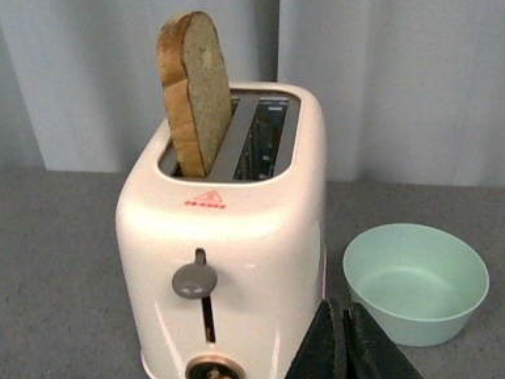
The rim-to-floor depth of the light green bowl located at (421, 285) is 44 millimetres.
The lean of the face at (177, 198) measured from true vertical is 87°.
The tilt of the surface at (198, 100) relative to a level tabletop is 84°.
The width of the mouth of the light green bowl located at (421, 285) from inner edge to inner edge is 118 millimetres.
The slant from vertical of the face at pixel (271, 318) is 1°.
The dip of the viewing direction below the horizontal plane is 31°.
